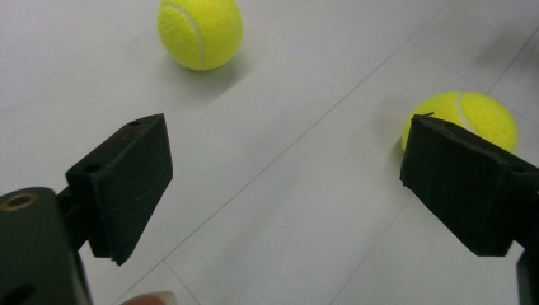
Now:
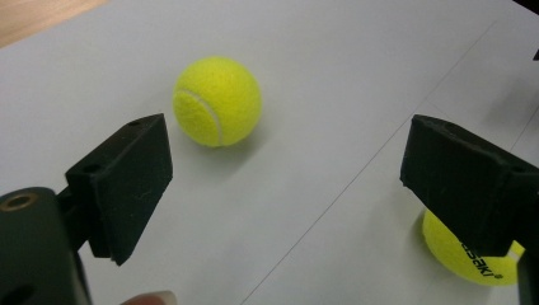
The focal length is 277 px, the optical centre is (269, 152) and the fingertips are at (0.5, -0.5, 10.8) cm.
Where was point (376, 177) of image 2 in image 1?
[358, 105]
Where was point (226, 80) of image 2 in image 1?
out of view
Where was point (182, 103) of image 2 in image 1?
[164, 16]
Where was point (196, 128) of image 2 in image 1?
[177, 41]
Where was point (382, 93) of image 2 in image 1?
[364, 34]
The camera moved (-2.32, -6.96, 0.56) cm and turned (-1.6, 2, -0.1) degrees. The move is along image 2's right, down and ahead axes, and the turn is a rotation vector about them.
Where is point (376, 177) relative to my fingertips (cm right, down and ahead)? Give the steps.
In image 1: (358, 105)
Lens distortion: small
Corrected for the turn = (358, 105) rotated by (1.6, -2, 0.1) degrees = (348, 98)
Shift in y = 98 - 177 = -79 px
Pixels from centre = 98 - 152 = -54 px
Depth = (focal length * move down - pixels from centre * move ahead) / shift = (277 * (-6.96) - (-54) * 0.56) / (-79) = (-1927.92 - (-30.24)) / (-79) = -1897.68 / (-79) = 24.0 cm
Right of the camera = (x - centre x) * depth / focal length = (376 - 269) * 24.0 / 277 = 9.3 cm
Down from the camera = (y - centre y) * depth / focal length = (177 - 152) * 24.0 / 277 = 2.2 cm
From the fingertips = (right, down, depth) - fingertips = (9.3, 2.2, 24.0) - (0.5, -0.5, 10.8) = (8.8, 2.7, 13.2) cm
Between the fingers? no
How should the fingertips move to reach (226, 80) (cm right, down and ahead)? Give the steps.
In image 1: out of view, so can't triangulate
Depth ~ 18.2 cm
Right of the camera = (x - centre x) * depth / focal length = (226 - 269) * 18.2 / 277 = -2.8 cm
Down from the camera = (y - centre y) * depth / focal length = (80 - 152) * 18.2 / 277 = -4.7 cm
From the fingertips = (right, down, depth) - fingertips = (-2.8, -4.7, 18.2) - (0.5, -0.5, 10.8) = (-3.3, -4.2, 7.4) cm
Between the fingers? no
